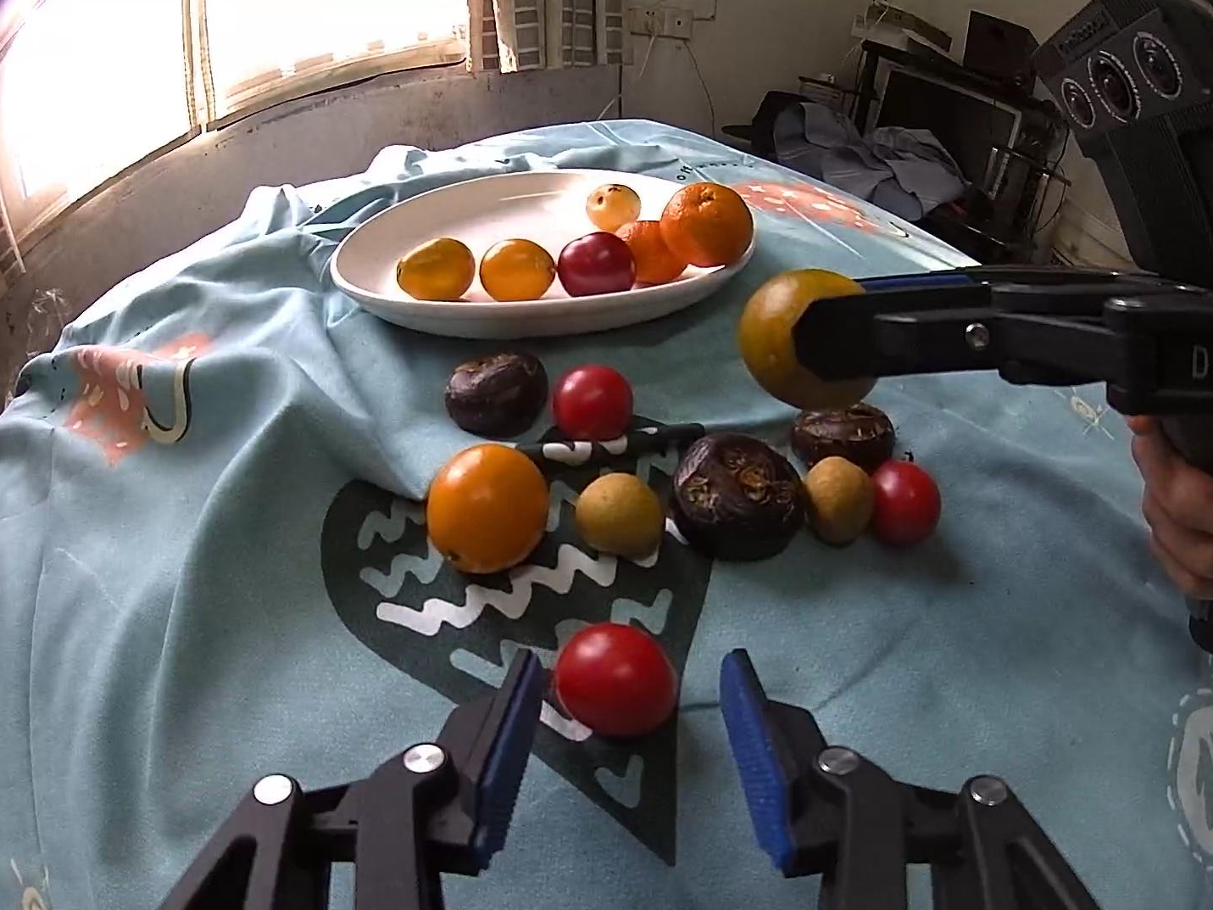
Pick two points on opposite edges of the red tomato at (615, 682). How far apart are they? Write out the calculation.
Physical size: about 2.9 cm
Edges: (615, 623), (615, 736)
Size in the image = 736 - 623 = 113 px
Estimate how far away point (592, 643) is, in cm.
12.6
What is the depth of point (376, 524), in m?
0.17
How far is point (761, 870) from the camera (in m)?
0.11
